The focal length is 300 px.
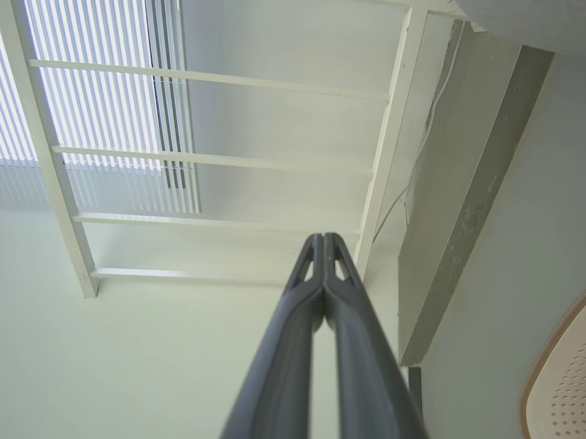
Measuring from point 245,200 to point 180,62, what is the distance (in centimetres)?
46.7

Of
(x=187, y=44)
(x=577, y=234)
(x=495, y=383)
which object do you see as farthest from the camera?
(x=187, y=44)

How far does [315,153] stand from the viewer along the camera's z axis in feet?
3.27

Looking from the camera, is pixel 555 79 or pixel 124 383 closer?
pixel 555 79

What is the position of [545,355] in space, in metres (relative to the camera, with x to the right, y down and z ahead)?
(0.324, 0.175, 0.352)

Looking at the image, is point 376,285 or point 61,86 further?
point 376,285

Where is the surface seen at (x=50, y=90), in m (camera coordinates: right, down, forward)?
(-0.600, -0.321, 0.758)

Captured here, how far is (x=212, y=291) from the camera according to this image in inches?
39.09

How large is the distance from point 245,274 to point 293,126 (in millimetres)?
501

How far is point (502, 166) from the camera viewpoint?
612 millimetres

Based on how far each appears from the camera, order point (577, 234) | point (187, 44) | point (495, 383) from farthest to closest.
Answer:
point (187, 44), point (495, 383), point (577, 234)

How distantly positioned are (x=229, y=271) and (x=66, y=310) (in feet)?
1.67

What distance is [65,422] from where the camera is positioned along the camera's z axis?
0.85m

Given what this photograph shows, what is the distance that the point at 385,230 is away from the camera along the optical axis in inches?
41.66

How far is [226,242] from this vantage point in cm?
103.2

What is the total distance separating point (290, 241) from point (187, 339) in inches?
17.55

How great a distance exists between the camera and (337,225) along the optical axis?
1097 millimetres

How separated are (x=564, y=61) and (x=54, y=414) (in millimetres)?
1482

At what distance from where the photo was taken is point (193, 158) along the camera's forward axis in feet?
2.52

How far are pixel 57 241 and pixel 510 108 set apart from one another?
1.33 m

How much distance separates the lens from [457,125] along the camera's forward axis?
0.70m

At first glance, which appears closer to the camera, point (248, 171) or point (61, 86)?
point (61, 86)

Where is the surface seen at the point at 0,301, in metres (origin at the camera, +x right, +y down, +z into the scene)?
(-0.910, 0.255, 0.951)
